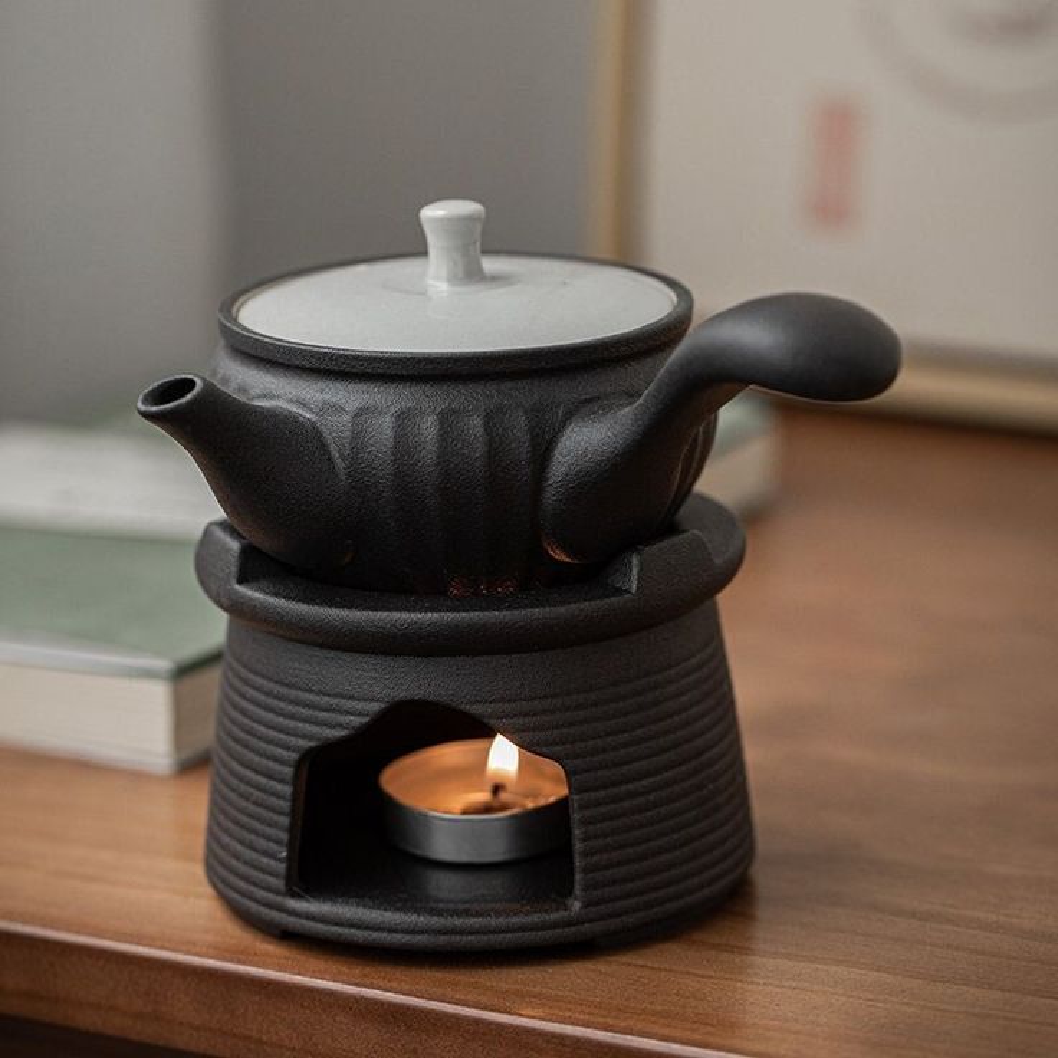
**At what distance from the camera does the black teapot at <483, 408> appear in m? Round it.**
0.57

**The ribbed teapot body at <437, 465> — depth in m? Round it.**
0.57

**Distance of the surface at <229, 863> relative to the ribbed teapot body at <437, 465> in m? Round it.**
0.10

**Please report the distance between the lens and the tealight candle at <475, 802>. Use m. Round it.**
0.64

**Camera-wise, the white ceramic lid at <454, 299> or the surface at <33, 525>, which is closer?**
white ceramic lid at <454, 299>

